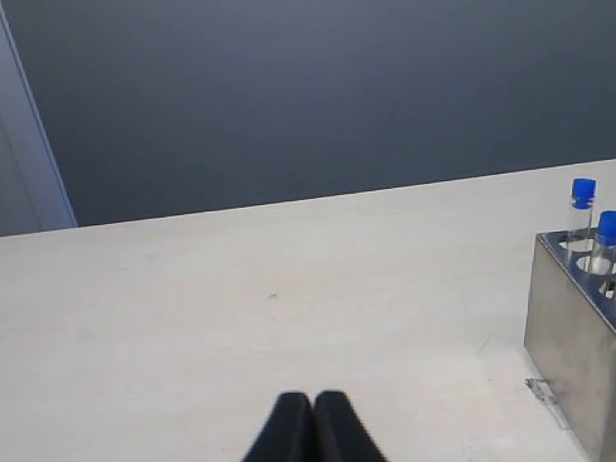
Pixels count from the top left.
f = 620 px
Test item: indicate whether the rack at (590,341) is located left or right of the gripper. Right
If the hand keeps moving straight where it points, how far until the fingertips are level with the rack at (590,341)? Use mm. 210 mm
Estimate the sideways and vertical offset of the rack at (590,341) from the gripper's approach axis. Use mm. 157 mm right, then 84 mm down
